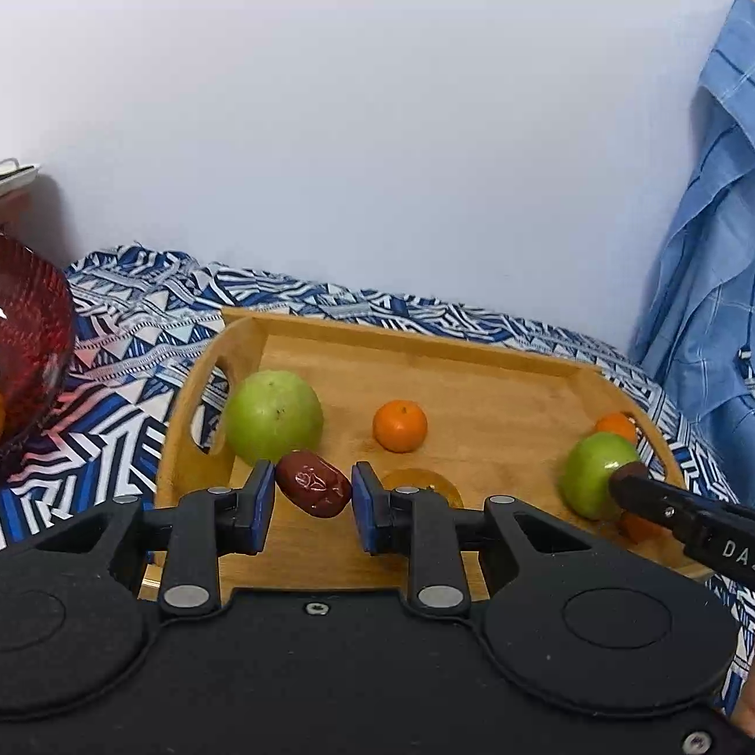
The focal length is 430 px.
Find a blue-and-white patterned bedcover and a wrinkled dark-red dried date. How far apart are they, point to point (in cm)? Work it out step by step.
Blue-and-white patterned bedcover: at (127, 349), depth ≈ 35.8 cm
Wrinkled dark-red dried date: at (314, 484), depth ≈ 14.0 cm
Difference across the image ≈ 17.4 cm
Depth difference = 35.8 − 14.0 = 21.8 cm
Total distance = √(difference across the image² + depth difference²) = √(17.4² + 21.8²) = 27.9 cm
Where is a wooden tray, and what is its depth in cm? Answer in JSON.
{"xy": [435, 343], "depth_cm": 37.4}
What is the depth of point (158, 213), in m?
0.534
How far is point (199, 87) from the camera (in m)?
0.437
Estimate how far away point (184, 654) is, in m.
0.047
